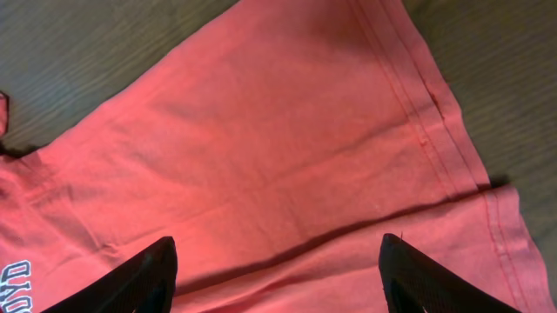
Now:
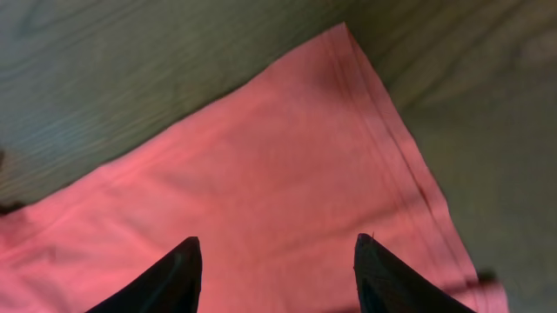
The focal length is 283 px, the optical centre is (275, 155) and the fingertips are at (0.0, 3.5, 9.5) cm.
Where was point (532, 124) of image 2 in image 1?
out of view
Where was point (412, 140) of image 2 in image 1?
[423, 44]
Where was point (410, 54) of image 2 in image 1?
out of view
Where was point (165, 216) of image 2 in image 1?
[172, 146]
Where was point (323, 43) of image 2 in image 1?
out of view
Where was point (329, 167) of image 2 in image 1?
[336, 81]
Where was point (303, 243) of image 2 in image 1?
[311, 162]
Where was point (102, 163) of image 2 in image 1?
[105, 100]
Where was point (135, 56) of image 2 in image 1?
out of view
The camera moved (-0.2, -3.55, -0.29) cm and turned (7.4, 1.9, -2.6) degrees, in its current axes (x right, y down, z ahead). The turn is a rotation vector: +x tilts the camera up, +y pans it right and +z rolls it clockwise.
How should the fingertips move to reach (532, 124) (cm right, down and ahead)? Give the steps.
Match in image 1: out of view, so can't triangulate
Estimated depth ≈ 18.8 cm
Right of the camera = (x − centre x) × depth / focal length = (532 − 275) × 18.8 / 283 = 17.1 cm
Down from the camera = (y − centre y) × depth / focal length = (124 − 155) × 18.8 / 283 = -2.1 cm
Offset = (right, down, depth) − fingertips = (17.1, -2.1, 18.8) − (0.0, 3.5, 9.5) = (17.1, -5.6, 9.3) cm
Between the fingers? no
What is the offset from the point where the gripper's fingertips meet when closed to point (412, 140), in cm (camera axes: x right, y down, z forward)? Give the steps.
Match in image 1: (423, 44)
Lens distortion: small
With the camera's turn undone = (423, 44) rotated by (-7.4, -1.9, 2.6) degrees = (410, 92)
Parallax in y = 92 − 140 = -48 px
Pixels from centre = 92 − 155 = -63 px
Depth = (focal length × move down − pixels from centre × move ahead) / parallax = (283 × (-3.55) − (-63) × (-0.29)) / (-48) = (-1004.65 − 18.27) / (-48) = -1022.92 / (-48) = 21.3 cm
Right of the camera = (x − centre x) × depth / focal length = (412 − 275) × 21.3 / 283 = 10.3 cm
Down from the camera = (y − centre y) × depth / focal length = (140 − 155) × 21.3 / 283 = -1.1 cm
Offset = (right, down, depth) − fingertips = (10.3, -1.1, 21.3) − (0.0, 3.5, 9.5) = (10.3, -4.6, 11.8) cm
Between the fingers? no
